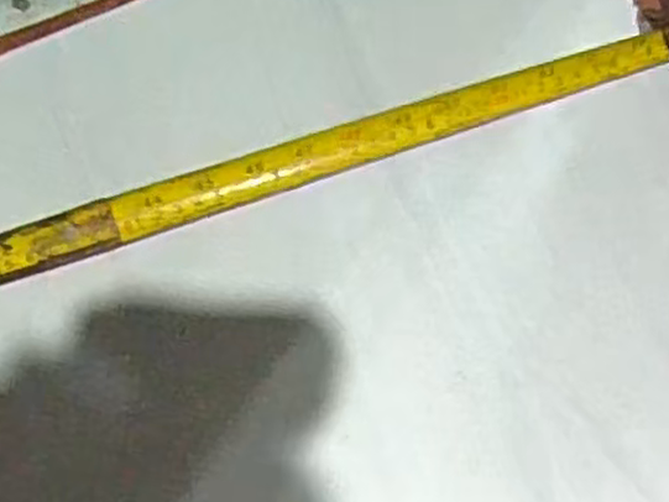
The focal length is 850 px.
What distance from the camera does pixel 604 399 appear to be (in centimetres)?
39.1

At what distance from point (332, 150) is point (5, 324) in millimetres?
173

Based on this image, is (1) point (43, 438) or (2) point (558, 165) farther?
(2) point (558, 165)

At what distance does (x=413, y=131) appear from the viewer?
419 mm

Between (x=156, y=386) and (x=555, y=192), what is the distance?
21.2 cm

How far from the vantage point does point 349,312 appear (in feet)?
1.298

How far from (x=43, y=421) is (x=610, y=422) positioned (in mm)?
255

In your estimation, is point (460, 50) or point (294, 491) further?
point (460, 50)

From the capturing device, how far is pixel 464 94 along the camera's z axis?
421 mm

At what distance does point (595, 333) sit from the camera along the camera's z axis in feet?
1.313

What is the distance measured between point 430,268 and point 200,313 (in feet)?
0.362

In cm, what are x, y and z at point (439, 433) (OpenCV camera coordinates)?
(4.7, 8.2, 38.3)

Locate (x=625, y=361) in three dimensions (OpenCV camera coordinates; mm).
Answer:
(134, 51, 397)

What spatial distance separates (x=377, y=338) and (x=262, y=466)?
7.8 cm

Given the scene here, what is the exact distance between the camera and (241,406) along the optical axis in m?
0.385

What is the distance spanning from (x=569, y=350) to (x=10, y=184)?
0.917 ft

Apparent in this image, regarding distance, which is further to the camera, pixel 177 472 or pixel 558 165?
pixel 558 165

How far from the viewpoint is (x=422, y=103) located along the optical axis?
41.8 centimetres

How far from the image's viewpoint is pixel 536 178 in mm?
420

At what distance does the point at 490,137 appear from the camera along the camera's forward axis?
1.386 ft

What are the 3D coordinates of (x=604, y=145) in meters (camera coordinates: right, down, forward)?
(0.134, -0.052, 0.425)
